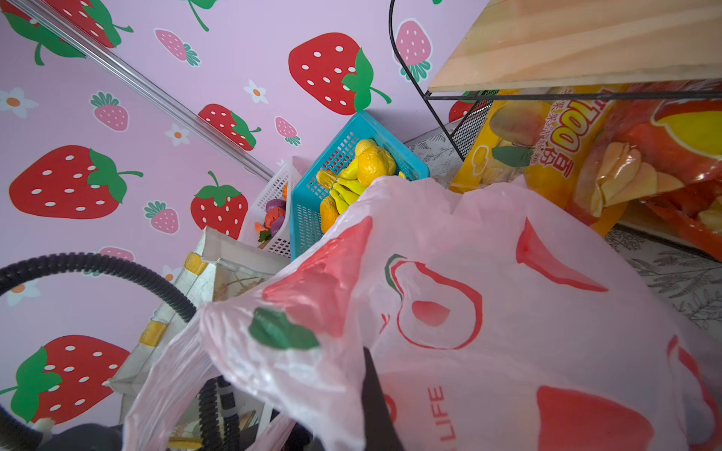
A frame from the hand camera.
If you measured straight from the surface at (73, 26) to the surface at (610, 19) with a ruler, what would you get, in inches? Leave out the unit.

40.3

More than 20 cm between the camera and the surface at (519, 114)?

yes

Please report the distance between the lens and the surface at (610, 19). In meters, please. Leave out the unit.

0.158

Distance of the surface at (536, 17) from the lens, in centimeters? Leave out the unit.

20.7

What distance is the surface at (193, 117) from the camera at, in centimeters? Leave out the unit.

77.1

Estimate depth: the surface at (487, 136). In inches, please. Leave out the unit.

11.7

